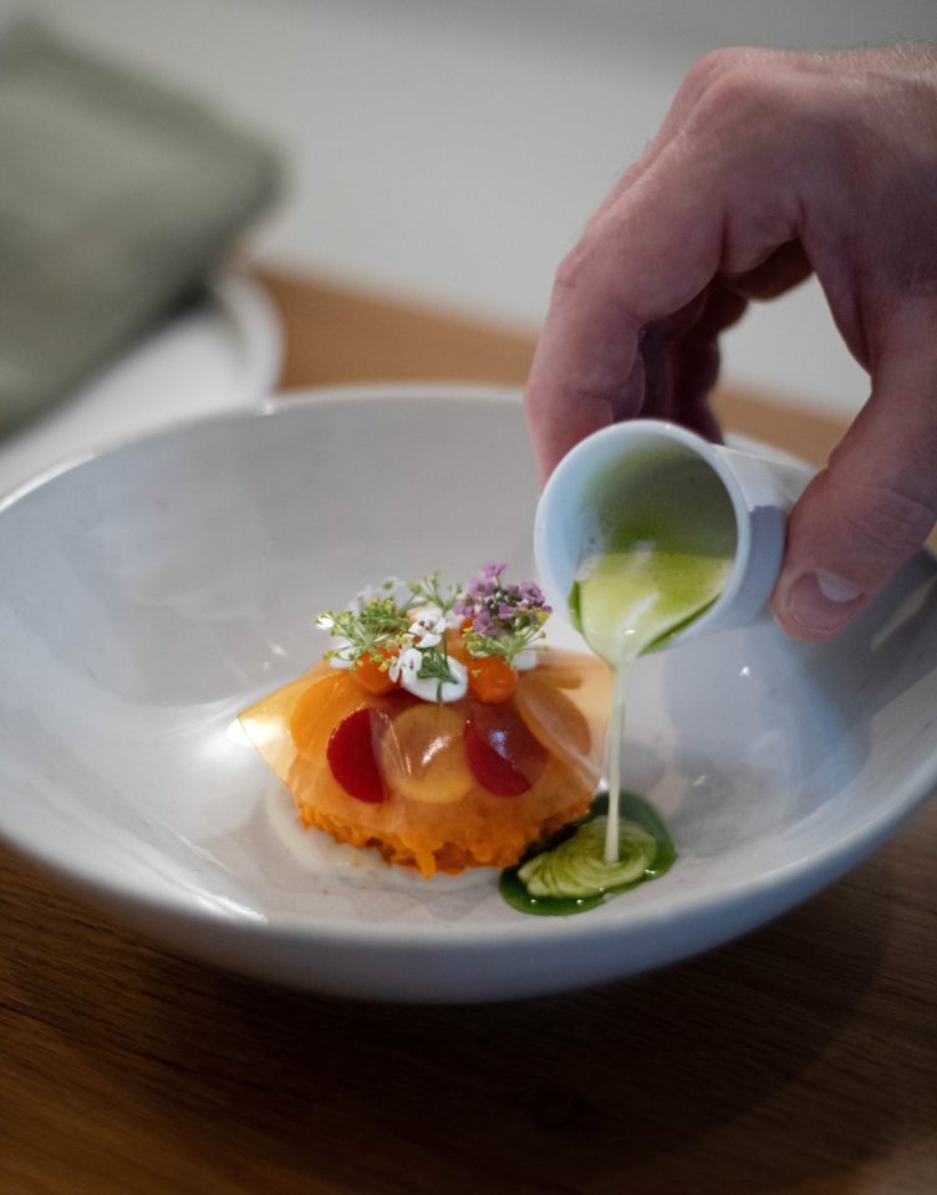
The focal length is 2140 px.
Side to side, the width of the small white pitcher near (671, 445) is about 4.4 centimeters.
